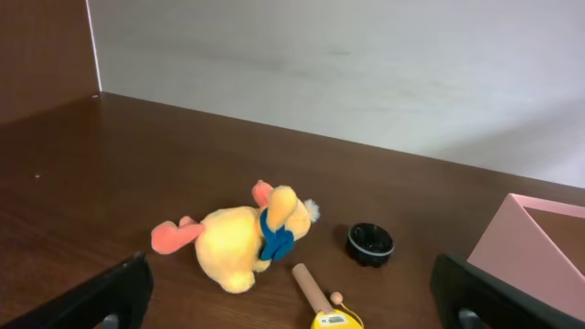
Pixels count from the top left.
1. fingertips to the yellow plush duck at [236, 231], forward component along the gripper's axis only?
Approximately 141 mm
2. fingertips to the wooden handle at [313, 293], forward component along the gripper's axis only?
Approximately 124 mm
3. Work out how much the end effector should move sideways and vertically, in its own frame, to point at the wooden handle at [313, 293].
Right by 19 mm, down by 157 mm
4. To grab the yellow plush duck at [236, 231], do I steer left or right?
Left
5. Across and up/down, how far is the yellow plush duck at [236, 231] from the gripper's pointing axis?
Left by 51 mm, down by 97 mm
